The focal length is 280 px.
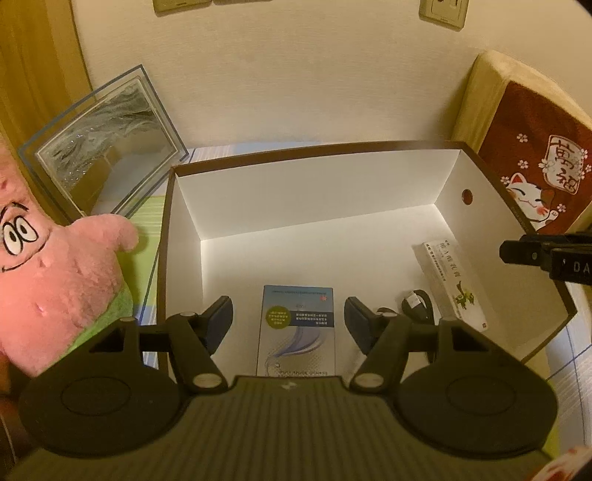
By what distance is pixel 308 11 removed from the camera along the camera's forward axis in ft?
0.941

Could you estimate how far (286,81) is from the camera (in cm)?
37.4

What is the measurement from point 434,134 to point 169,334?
542 millimetres

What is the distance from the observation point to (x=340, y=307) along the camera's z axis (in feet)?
0.920

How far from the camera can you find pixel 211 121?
0.415 metres

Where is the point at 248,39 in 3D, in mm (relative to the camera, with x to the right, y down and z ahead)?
(-58, -275, 316)

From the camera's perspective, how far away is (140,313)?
0.268 m

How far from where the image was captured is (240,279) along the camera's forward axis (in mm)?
299

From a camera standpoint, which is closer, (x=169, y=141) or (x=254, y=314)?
(x=254, y=314)

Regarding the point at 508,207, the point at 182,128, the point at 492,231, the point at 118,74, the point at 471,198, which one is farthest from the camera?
the point at 182,128

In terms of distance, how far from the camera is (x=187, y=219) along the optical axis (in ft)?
0.888

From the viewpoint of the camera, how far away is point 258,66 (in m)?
0.350

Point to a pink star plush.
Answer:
[56,266]

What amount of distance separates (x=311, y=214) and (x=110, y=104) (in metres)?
0.309

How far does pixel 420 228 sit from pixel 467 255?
77mm

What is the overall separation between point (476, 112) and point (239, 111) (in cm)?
36.9

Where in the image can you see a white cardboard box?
[315,192]

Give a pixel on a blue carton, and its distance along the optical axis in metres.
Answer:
(296, 329), 0.226 metres

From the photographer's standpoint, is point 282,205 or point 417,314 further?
point 282,205

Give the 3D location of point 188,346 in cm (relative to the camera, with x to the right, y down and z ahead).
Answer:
(-3.1, 3.4, 7.6)
